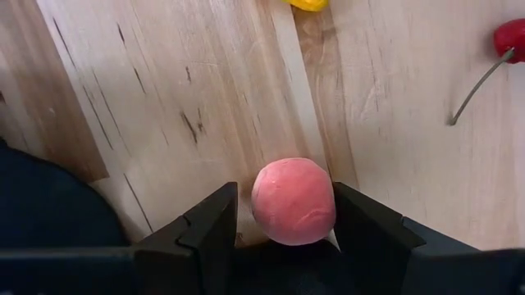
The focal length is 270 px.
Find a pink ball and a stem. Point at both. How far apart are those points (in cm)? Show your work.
Pink ball: pixel (292, 192), depth ≈ 9.5 cm
Stem: pixel (509, 53), depth ≈ 10.6 cm
Gap across the image ≈ 10.4 cm
Depth gap = 10.6 − 9.5 = 1.1 cm
Straight-line distance = √(gap across the image² + depth gap²) = √(10.4² + 1.1²) = 10.5 cm
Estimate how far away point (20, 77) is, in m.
0.097
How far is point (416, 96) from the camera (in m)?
0.115
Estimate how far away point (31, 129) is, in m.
0.101
